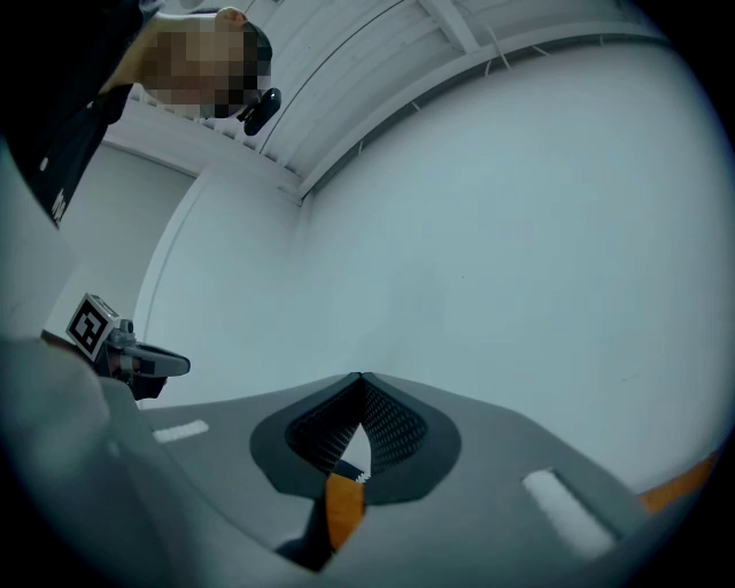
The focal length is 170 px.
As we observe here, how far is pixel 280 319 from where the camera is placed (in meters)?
1.235

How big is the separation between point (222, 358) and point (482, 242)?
1476 mm

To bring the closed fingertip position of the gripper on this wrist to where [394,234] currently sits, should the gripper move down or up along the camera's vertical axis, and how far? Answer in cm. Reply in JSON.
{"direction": "up", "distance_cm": 30.9}

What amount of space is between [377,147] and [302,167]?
839 millimetres

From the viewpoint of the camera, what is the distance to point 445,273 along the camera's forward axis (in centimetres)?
54.5

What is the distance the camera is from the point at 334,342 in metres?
0.832

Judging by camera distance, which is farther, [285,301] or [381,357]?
[285,301]

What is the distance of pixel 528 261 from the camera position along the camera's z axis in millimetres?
374

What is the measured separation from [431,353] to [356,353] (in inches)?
13.11

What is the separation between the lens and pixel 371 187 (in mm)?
956

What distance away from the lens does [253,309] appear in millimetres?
1107

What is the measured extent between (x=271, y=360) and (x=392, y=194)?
1.314m

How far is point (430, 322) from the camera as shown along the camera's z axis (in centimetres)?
54.4

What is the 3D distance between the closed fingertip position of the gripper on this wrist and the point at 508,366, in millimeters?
469

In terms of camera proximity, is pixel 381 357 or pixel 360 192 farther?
pixel 360 192

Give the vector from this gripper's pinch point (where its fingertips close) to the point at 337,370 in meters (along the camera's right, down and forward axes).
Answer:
(-0.138, 0.314, 0.665)

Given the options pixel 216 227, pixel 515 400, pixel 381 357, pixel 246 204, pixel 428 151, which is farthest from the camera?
pixel 246 204

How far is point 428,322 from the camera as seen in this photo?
1.790ft

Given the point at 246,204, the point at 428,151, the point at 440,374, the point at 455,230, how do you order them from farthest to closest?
the point at 246,204
the point at 428,151
the point at 455,230
the point at 440,374

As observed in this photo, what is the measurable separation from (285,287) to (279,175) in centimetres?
112.0

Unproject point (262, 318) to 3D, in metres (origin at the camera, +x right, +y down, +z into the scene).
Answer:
(-0.762, 0.189, 1.139)

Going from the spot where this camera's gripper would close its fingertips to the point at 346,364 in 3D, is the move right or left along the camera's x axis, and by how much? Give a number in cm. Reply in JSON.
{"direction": "left", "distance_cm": 9.0}

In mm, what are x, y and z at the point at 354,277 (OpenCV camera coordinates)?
(-67, -76, 852)

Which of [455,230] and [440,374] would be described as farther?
[455,230]

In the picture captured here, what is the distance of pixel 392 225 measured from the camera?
764 millimetres

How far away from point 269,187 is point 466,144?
162.8 cm

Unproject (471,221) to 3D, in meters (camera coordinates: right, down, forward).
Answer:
(0.352, -0.244, 0.515)
